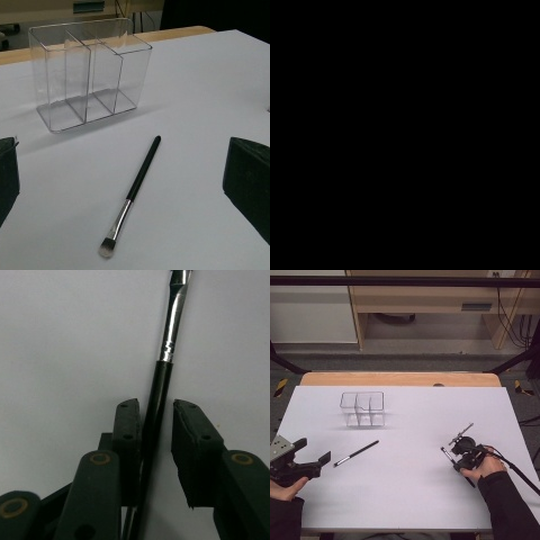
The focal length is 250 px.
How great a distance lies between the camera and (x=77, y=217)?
8.05 inches

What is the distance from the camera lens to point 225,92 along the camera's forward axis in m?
0.417

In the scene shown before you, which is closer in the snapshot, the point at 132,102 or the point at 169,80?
the point at 132,102

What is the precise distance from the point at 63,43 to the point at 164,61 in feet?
0.823

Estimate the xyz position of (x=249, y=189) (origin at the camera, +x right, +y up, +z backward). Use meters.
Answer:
(0.037, -0.018, -0.088)

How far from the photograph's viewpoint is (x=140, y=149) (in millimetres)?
283

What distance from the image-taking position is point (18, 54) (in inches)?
17.31

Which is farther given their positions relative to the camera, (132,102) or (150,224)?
(132,102)

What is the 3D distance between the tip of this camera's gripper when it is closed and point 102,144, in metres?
0.165

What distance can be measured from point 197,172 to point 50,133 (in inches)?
6.65

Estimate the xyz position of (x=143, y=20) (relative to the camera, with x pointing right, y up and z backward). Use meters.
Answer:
(0.058, 0.869, -1.885)

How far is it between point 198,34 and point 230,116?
1.292ft

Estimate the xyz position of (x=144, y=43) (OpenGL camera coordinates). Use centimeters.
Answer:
(1.0, 10.7, -29.0)

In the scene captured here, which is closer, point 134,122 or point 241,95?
point 134,122

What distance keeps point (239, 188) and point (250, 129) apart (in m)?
0.283

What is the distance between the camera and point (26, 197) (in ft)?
0.680

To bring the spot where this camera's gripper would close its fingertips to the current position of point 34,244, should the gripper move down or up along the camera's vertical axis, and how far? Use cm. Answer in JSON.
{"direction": "down", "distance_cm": 7.8}

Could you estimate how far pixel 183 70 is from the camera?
1.492 feet

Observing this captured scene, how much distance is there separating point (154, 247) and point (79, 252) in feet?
0.199

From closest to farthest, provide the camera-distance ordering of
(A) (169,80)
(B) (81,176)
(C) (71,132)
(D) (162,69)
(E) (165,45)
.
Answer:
(B) (81,176) < (C) (71,132) < (A) (169,80) < (D) (162,69) < (E) (165,45)

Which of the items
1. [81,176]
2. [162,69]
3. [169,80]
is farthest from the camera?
[162,69]

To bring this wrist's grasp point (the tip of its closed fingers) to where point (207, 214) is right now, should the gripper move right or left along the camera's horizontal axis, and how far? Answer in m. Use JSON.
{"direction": "right", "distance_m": 0.074}

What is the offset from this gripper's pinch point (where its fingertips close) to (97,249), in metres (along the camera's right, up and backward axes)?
(-0.021, -0.082, -0.076)

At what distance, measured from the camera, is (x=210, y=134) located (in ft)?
1.076

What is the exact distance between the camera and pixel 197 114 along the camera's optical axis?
0.358m

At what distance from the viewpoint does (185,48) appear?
0.535 m
